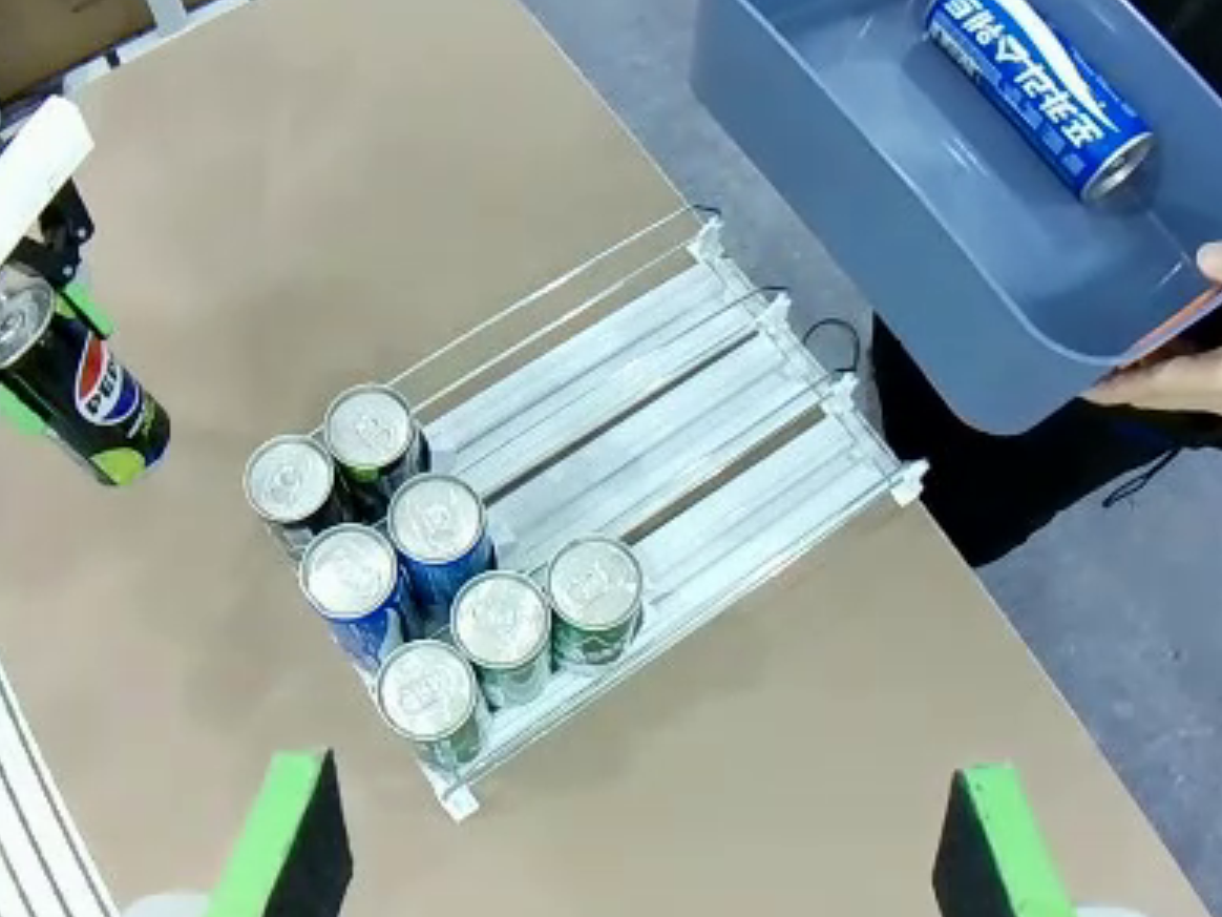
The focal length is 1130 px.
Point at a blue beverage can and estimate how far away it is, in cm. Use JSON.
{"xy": [348, 565], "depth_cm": 57.7}
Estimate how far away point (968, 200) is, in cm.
56.3
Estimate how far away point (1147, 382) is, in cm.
48.3
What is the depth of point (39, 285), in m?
0.46
